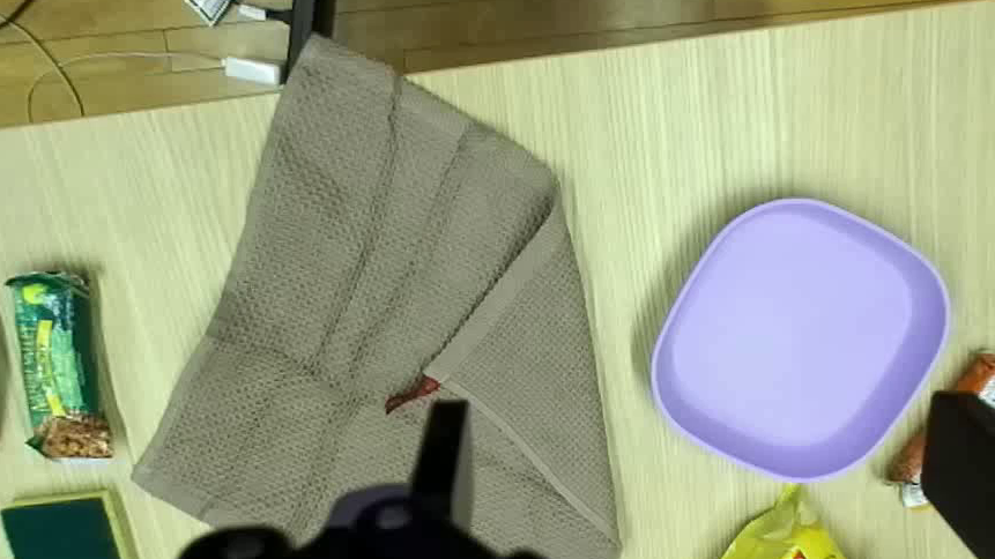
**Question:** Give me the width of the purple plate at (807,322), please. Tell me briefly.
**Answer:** Around 0.178 meters, I'd say.

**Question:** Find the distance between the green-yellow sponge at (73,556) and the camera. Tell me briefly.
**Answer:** Approximately 0.601 meters.

